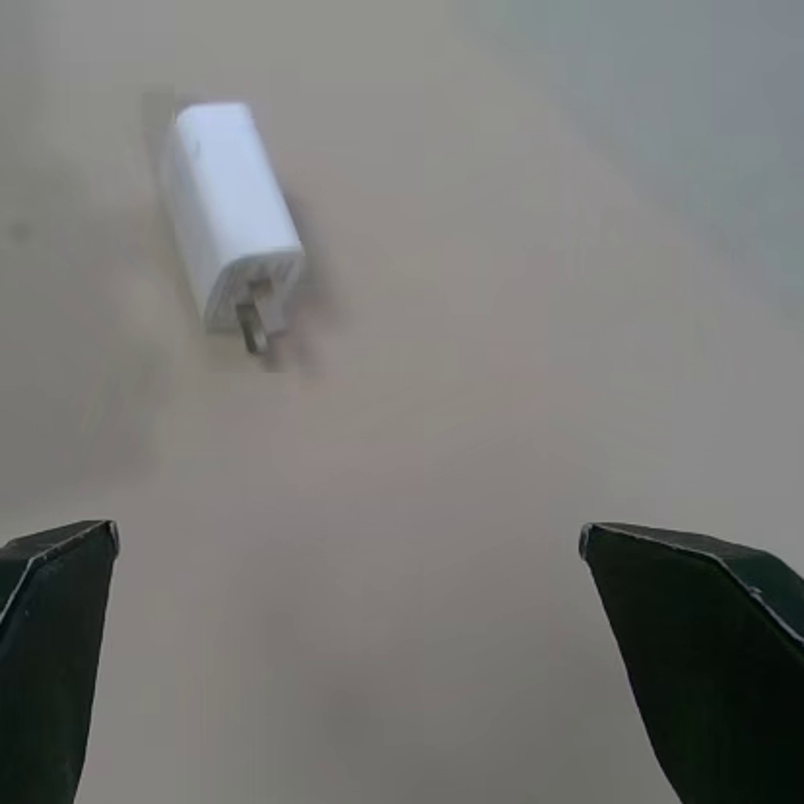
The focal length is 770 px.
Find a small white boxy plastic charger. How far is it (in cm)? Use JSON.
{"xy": [241, 247], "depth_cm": 20.0}
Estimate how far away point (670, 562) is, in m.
0.082
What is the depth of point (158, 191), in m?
0.239
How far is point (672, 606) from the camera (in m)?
0.082
